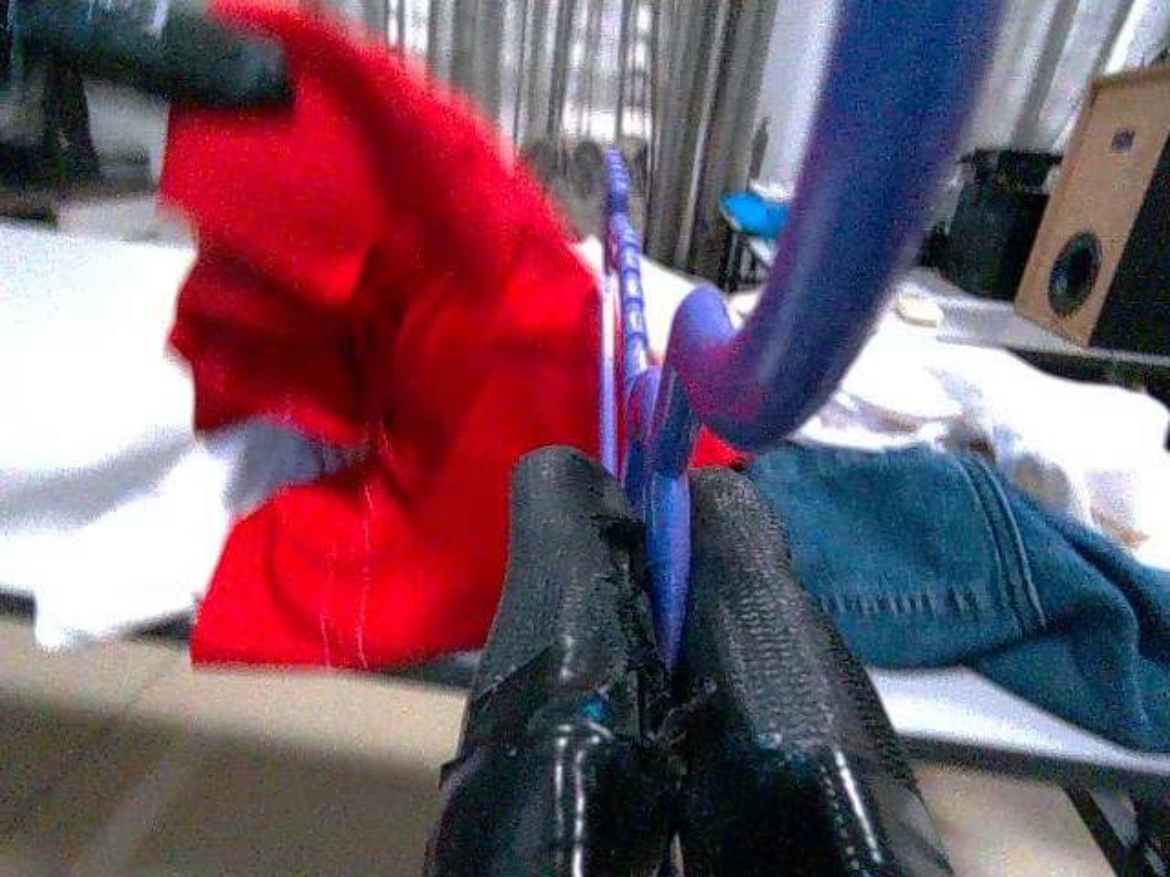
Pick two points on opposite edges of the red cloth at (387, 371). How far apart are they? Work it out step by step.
Physical span ~ 22.5 cm
Edge pixels: (368, 46), (405, 661)
Span in pixels = sqrt((405 - 368)**2 + (661 - 46)**2) = 616 px
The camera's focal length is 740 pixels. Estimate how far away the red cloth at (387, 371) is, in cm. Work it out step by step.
Distance = focal length * physical span / span in pixels = 740 * 22.5 / 616 = 27.0 cm
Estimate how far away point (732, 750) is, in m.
0.056
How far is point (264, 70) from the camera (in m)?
0.233
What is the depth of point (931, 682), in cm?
31.4
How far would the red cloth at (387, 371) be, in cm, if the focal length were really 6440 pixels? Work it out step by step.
Distance = focal length * physical span / span in pixels = 6440 * 22.5 / 616 = 235.2 cm
